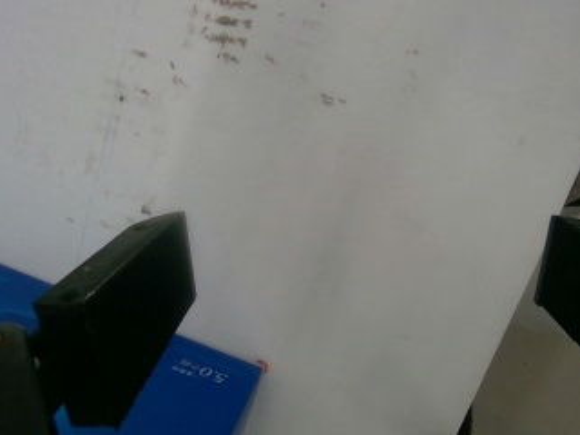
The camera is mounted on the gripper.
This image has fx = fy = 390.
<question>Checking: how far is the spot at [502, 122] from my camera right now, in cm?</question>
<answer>23.1 cm</answer>
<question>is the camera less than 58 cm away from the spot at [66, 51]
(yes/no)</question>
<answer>yes</answer>
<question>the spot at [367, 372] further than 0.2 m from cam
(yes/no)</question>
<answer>yes</answer>
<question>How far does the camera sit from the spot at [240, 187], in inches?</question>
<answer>10.4 in</answer>
